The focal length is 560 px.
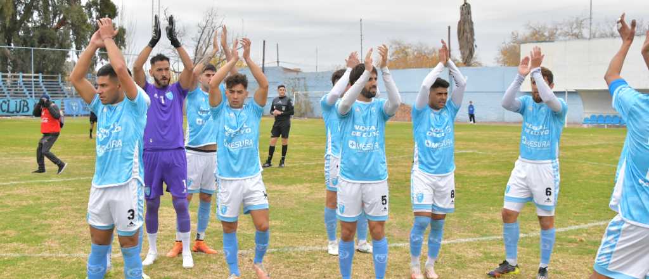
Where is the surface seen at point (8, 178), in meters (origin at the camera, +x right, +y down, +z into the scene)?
(-7.82, 0.96, 13.95)

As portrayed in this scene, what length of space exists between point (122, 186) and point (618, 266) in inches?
159

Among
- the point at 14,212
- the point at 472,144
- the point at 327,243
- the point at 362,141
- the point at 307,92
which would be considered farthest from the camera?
the point at 307,92

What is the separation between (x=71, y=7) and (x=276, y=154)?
44.4m

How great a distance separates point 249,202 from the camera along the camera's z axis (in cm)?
620

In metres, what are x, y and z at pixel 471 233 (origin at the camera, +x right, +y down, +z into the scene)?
(2.23, 1.43, 8.59)

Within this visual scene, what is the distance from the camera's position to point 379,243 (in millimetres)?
5898

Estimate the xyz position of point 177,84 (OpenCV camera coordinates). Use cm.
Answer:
(-183, -69, 700)

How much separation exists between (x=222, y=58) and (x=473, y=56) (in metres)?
30.3

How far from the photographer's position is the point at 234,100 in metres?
6.34

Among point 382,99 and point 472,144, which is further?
point 472,144

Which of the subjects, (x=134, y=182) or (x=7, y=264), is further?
(x=7, y=264)

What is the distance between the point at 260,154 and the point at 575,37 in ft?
217

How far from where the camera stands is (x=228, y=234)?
6.24 meters

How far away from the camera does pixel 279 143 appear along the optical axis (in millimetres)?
24469

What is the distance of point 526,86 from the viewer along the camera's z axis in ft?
167

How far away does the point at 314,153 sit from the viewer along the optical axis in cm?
2108

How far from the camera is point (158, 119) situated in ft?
22.5

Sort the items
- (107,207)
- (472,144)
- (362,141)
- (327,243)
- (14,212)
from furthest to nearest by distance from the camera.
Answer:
(472,144) → (14,212) → (327,243) → (362,141) → (107,207)

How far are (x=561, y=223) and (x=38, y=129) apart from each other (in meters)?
31.4

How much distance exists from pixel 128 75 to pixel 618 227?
163 inches

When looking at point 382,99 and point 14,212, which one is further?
point 14,212

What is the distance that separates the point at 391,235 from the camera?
844 centimetres
